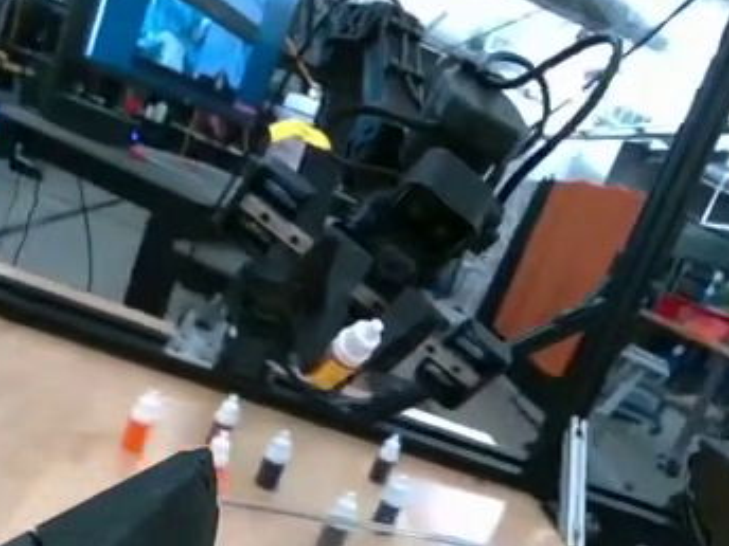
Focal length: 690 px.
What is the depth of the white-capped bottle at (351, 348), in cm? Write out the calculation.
True span ≈ 4.8 cm
Opposite edges: (314, 386), (380, 320)
Apparent span = √((380 − 314)² + (386 − 320)²) = 93 px
Depth = focal length × true span / apparent span = 690 × 4.8 / 93 = 35.6 cm
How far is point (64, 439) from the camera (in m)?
0.50
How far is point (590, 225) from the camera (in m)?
4.33
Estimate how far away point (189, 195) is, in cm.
108.5
